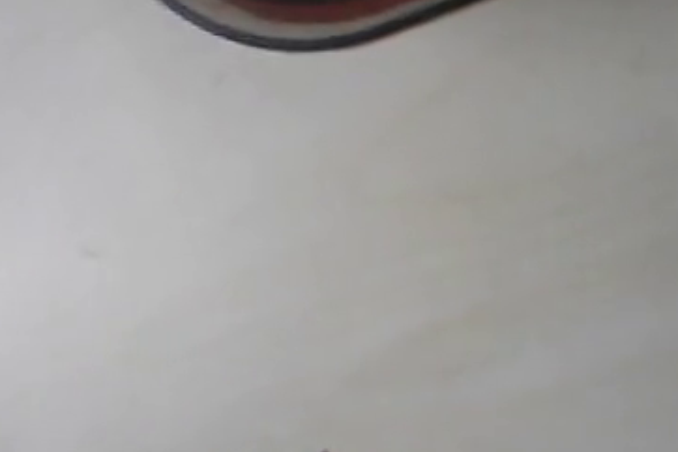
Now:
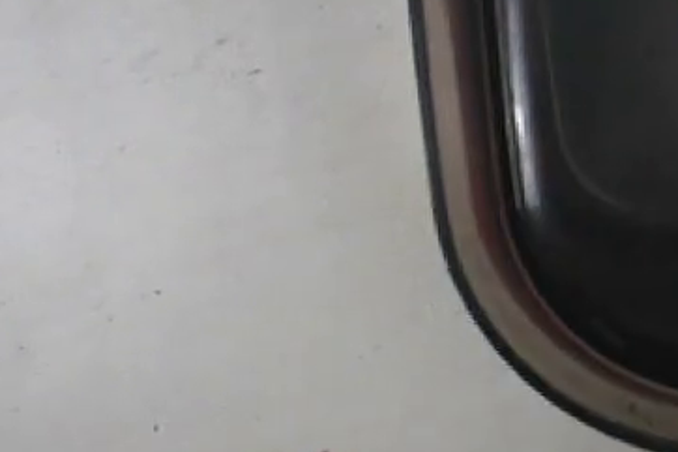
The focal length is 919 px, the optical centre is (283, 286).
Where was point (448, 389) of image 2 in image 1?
[223, 154]
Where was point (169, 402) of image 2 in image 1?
[0, 229]
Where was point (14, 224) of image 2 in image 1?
out of view
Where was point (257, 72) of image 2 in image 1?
out of view
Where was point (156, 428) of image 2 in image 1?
out of view
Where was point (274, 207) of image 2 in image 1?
[43, 26]
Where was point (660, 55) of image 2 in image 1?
out of view
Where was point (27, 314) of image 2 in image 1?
out of view
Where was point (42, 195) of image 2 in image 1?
out of view
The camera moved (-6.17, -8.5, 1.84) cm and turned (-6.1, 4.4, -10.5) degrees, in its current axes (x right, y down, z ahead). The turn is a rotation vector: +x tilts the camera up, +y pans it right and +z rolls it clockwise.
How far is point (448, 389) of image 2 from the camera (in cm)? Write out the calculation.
Match in image 1: (223, 154)
Lens distortion: small
Corrected for the turn = (223, 154) rotated by (6.1, -4.4, 10.5) degrees = (185, 36)
Disparity in y = 36 - 389 = -353 px
Pixels from centre = 36 - 286 = -250 px
Depth = (focal length * move down - pixels from centre * move ahead) / disparity = (919 * (-8.5) - (-250) * 1.84) / (-353) = (-7811.5 - (-460)) / (-353) = -7351.5 / (-353) = 20.8 cm
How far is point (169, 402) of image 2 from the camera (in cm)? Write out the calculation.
Match in image 1: (0, 229)
Lens distortion: small
Corrected for the turn = (0, 229) rotated by (6.1, -4.4, 10.5) degrees = (-59, 68)
Disparity in y = 68 - 402 = -334 px
Pixels from centre = 68 - 286 = -218 px
Depth = (focal length * move down - pixels from centre * move ahead) / disparity = (919 * (-8.5) - (-218) * 1.84) / (-334) = (-7811.5 - (-401.12)) / (-334) = -7410.38 / (-334) = 22.2 cm
